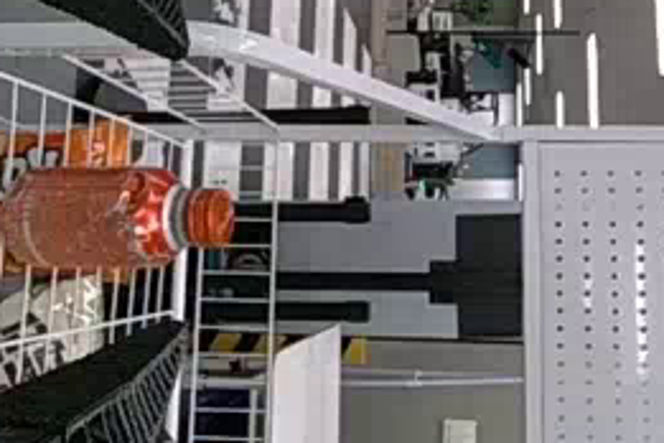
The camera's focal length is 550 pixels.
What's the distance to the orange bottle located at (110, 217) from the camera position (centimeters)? 32.8 centimetres
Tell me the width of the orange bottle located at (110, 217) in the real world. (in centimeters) 6.1 centimetres
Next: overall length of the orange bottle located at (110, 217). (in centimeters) 13.9 centimetres
